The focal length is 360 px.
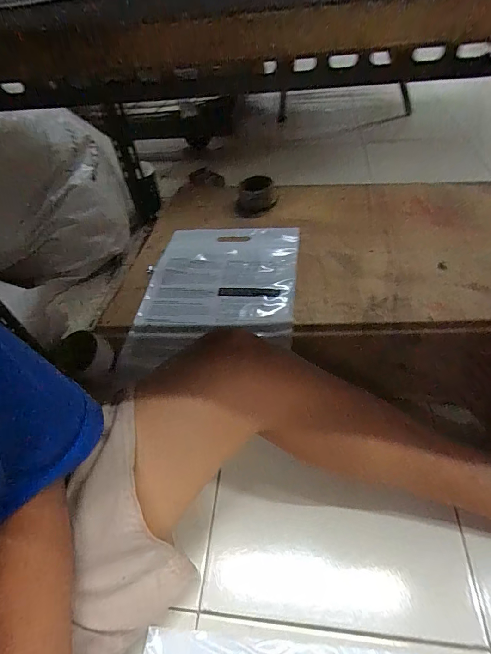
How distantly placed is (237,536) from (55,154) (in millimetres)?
713

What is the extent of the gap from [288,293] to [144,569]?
48.1 centimetres

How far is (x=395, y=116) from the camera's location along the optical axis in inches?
51.51

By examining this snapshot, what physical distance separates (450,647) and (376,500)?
0.470 ft

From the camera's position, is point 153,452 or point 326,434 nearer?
point 153,452

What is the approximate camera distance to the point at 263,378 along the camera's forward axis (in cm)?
37.5

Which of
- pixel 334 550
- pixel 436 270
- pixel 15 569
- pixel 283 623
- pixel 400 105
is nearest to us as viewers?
pixel 15 569

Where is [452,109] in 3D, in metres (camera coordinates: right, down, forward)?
(0.772, -0.810, 1.328)

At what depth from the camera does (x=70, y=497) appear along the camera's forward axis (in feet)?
1.082

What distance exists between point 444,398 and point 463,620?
24.9 cm

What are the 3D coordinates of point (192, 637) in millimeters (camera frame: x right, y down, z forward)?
(-57, 331, 381)

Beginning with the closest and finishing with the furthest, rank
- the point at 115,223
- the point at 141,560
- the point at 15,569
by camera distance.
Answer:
1. the point at 15,569
2. the point at 141,560
3. the point at 115,223

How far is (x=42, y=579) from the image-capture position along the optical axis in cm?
27.3

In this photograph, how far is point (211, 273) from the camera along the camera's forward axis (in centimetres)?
74.8

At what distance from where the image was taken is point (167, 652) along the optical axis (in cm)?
37.2

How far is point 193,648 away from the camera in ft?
1.232

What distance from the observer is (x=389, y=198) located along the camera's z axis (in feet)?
2.934

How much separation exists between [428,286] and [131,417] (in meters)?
0.562

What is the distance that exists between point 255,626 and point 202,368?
0.942 feet

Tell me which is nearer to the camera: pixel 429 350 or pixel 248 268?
pixel 429 350

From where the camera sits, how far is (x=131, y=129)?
1.027 metres

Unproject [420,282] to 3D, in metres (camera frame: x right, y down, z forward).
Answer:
(0.323, -0.082, 0.660)

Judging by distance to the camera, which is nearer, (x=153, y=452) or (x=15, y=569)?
(x=15, y=569)
